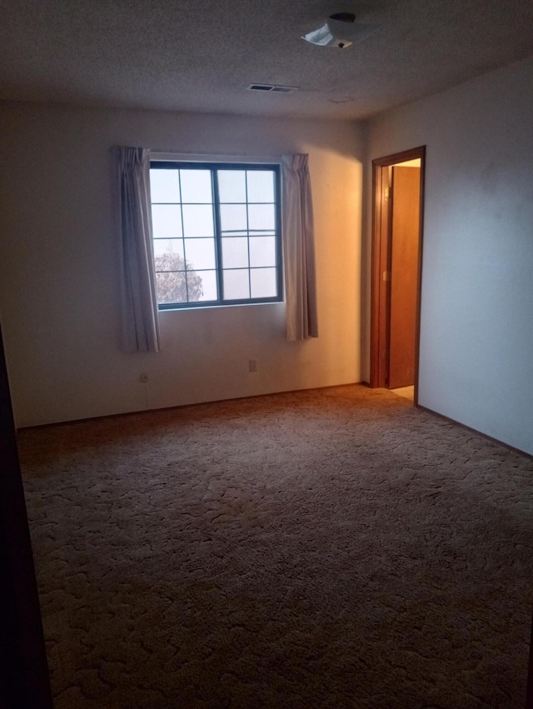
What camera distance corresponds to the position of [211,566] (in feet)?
7.84

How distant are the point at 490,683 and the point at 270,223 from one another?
13.0ft

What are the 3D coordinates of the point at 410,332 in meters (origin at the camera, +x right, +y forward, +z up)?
(1.49, 5.21, 0.22)

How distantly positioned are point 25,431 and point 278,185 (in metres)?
3.14

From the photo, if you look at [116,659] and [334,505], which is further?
[334,505]

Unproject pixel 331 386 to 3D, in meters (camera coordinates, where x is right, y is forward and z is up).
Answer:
(0.68, 5.26, -0.33)

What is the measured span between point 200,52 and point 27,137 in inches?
69.4

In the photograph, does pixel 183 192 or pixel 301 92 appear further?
pixel 183 192

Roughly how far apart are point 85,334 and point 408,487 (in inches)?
113

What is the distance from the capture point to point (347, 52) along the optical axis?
2986 mm

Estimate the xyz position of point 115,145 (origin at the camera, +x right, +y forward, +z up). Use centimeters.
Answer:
(-124, 414, 172)

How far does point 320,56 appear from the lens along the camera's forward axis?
9.94 ft

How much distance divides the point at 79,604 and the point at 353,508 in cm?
149

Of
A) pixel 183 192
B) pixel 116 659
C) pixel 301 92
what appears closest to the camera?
pixel 116 659

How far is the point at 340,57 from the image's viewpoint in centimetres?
306

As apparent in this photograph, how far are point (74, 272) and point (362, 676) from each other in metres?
3.60

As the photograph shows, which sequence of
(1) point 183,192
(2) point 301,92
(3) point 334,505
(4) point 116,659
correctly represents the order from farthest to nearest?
(1) point 183,192 → (2) point 301,92 → (3) point 334,505 → (4) point 116,659

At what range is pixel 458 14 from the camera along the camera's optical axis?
8.27 feet

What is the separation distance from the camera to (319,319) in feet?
16.6

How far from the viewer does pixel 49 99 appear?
379cm

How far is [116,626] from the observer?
2029 mm

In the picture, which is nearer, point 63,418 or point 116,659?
point 116,659

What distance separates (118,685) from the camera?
1.75m
